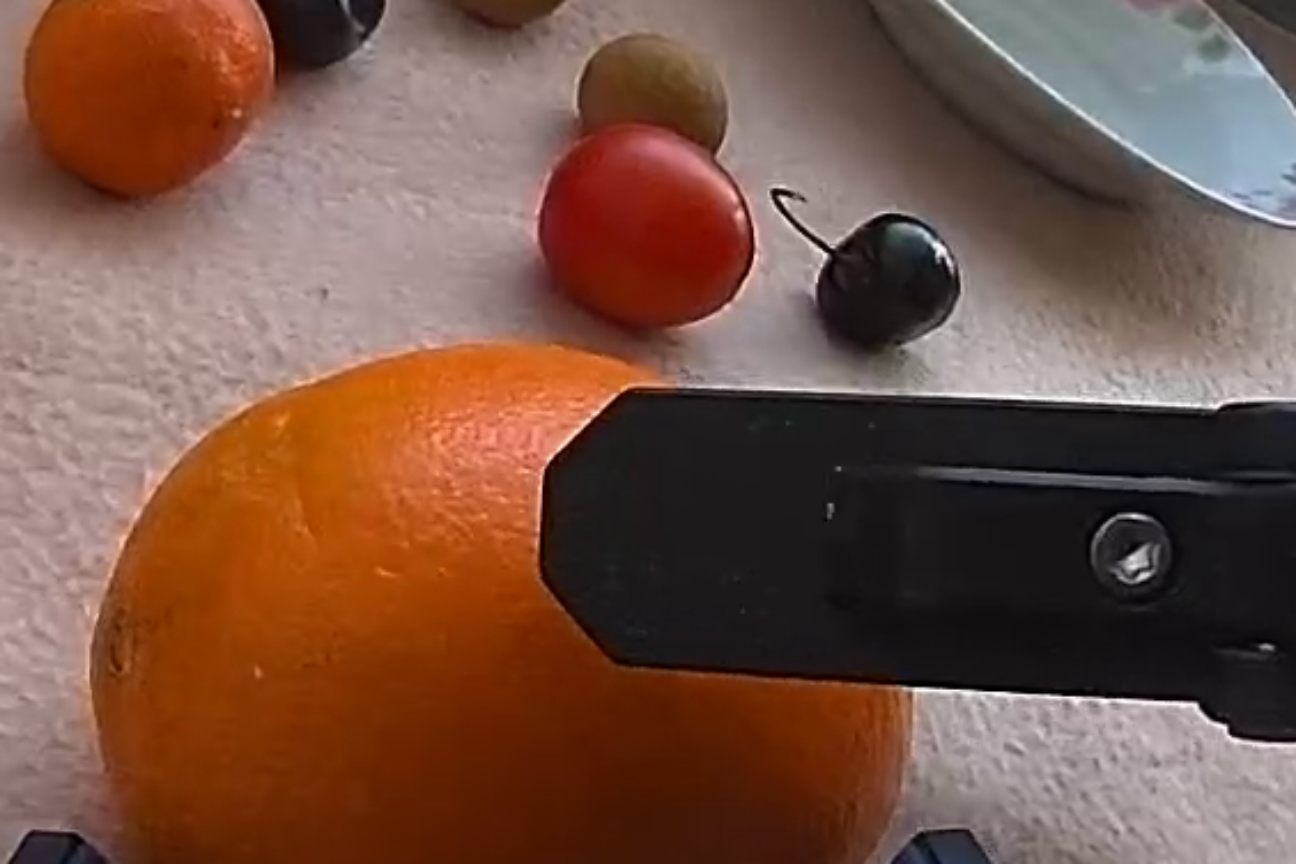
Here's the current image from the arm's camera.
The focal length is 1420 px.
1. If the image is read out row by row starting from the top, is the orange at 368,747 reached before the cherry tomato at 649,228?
No
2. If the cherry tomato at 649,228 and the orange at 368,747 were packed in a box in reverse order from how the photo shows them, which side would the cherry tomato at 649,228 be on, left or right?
Left
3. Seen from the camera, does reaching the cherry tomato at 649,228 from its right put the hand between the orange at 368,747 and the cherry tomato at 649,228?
No
